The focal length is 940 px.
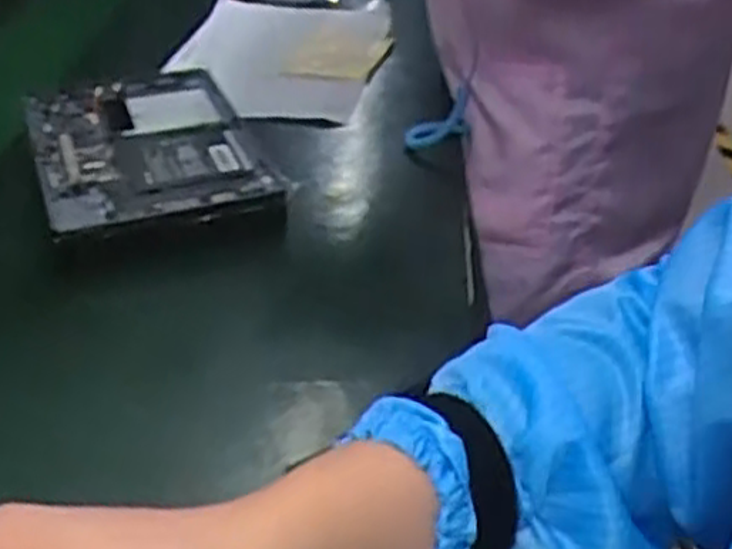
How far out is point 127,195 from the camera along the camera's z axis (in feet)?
2.202

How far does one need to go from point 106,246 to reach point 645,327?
1.268 ft

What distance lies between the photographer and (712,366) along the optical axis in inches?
13.02

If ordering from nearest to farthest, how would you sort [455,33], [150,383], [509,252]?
1. [150,383]
2. [455,33]
3. [509,252]

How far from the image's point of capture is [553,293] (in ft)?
2.923

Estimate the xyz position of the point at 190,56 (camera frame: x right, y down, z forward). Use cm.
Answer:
(-16.9, -21.0, 91.1)

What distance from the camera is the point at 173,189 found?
678 mm

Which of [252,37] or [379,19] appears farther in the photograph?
[379,19]

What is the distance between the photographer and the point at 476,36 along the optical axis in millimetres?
746

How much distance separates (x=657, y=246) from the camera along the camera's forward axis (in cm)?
94.3

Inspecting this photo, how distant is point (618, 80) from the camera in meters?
0.799

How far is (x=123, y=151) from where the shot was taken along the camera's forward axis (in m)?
0.720

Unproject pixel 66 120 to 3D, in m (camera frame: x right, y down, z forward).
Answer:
(-0.240, -0.124, 0.760)

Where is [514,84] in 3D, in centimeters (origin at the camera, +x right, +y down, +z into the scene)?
(12.4, -15.9, 78.9)

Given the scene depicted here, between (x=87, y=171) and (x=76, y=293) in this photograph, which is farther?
(x=87, y=171)

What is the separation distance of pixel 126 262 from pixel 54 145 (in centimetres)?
14.4

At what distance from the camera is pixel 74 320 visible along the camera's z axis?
22.96 inches

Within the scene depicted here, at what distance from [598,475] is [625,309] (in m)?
0.075

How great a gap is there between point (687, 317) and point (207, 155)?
17.29 inches

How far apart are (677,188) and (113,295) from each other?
1.834ft

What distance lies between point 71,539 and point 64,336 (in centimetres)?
29.1

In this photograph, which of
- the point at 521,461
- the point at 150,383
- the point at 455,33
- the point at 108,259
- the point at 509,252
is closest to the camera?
the point at 521,461

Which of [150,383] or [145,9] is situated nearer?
[150,383]
